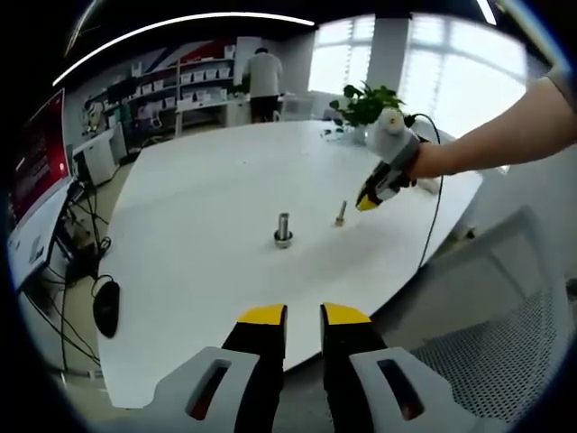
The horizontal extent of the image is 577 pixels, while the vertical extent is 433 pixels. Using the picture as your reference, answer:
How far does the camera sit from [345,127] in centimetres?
90.5

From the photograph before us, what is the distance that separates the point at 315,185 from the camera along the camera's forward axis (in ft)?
1.775

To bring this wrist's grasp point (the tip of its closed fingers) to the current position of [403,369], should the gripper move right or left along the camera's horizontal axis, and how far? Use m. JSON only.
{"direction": "right", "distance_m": 0.039}

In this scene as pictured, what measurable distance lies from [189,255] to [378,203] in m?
0.360

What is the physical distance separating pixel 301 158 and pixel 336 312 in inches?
25.78

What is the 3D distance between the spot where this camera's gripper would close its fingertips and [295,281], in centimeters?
18.4

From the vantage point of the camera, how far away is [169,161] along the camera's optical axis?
61.9 centimetres

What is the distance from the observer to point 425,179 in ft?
2.042

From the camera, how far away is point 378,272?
0.327 m

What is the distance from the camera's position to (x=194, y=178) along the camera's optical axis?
52.3 centimetres

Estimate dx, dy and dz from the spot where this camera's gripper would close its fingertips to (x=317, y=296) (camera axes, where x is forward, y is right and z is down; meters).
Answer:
(0.161, 0.028, 0.069)

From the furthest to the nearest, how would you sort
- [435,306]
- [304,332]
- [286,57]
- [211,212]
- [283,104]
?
[286,57] → [283,104] → [211,212] → [435,306] → [304,332]

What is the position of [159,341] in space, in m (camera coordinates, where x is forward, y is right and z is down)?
(0.181, -0.212, 0.180)

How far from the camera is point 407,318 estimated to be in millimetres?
252

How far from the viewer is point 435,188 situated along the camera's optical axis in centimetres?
60.2

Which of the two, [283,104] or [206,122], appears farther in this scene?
[206,122]

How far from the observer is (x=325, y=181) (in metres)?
0.566

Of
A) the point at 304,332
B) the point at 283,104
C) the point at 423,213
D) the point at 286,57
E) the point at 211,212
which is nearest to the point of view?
the point at 304,332

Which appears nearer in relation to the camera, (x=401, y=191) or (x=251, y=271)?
(x=251, y=271)

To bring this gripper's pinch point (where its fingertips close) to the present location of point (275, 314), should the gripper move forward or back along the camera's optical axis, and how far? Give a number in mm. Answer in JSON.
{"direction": "back", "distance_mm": 29}

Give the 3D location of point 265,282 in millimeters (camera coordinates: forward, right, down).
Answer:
(294, -58, 101)

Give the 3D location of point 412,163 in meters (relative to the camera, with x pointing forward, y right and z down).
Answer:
(0.255, 0.174, -0.089)

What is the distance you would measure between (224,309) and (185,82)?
5237 millimetres

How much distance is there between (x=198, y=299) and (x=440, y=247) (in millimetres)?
549

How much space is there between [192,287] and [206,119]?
4918 mm

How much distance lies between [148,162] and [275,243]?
2.420ft
